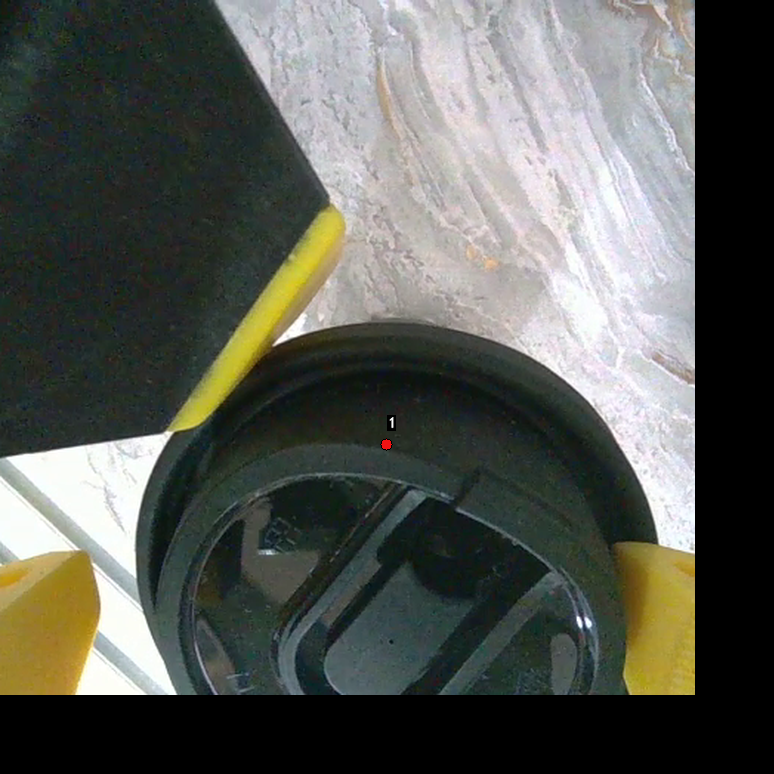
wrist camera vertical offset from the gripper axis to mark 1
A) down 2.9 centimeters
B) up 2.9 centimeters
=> B) up 2.9 centimeters
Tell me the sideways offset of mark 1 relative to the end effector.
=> right 0.5 centimeters
